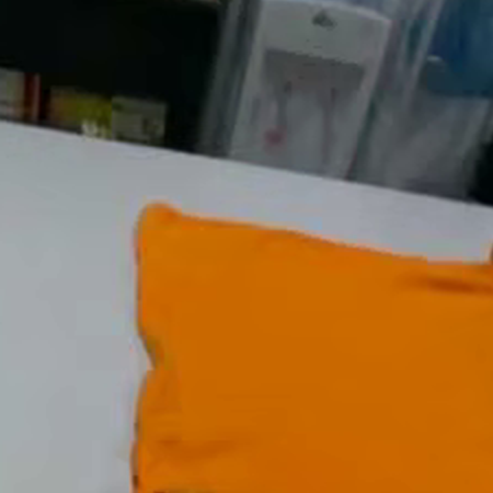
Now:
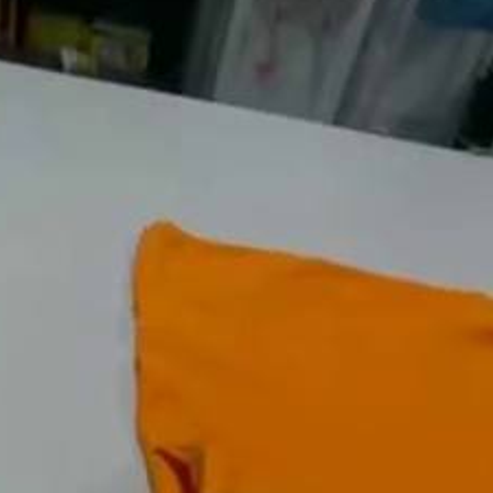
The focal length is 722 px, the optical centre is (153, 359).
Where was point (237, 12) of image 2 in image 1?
[248, 84]
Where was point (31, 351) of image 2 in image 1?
[52, 369]
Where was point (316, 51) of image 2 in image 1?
[324, 119]
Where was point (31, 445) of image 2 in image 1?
[52, 448]
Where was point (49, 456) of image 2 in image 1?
[68, 457]
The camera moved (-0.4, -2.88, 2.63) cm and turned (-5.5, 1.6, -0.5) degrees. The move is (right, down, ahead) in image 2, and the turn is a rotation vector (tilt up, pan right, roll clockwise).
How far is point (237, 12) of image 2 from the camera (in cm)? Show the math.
Same point in image 1: (248, 84)
Lens distortion: small
With the camera's turn undone = (248, 84) rotated by (5.5, -1.6, 0.5) degrees = (234, 3)
Shift in y = 3 - 12 = -9 px, too small to triangulate
Depth ≈ 154.5 cm
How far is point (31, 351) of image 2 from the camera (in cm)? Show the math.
Same point in image 1: (52, 369)
Lens distortion: small
With the camera's turn undone = (52, 369) rotated by (5.5, -1.6, 0.5) degrees = (31, 298)
Shift in y = 298 - 351 = -53 px
Pixels from centre = 298 - 359 = -61 px
Depth = (focal length · move down - pixels from centre · move ahead) / shift = (722 · (-2.88) - (-61) · 2.63) / (-53) = (-2079.36 - (-160.43)) / (-53) = -1918.93 / (-53) = 36.2 cm
